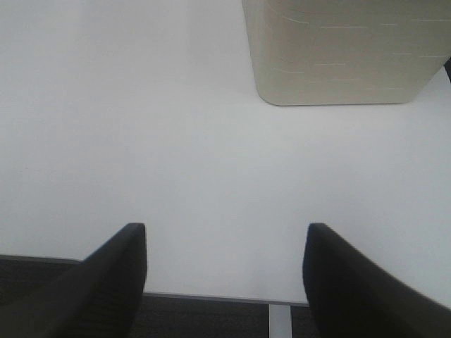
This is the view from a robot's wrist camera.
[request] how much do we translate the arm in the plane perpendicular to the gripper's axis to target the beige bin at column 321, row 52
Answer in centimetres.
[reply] 10.7 cm right, 4.2 cm up.
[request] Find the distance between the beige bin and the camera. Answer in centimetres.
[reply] 37.3 cm.
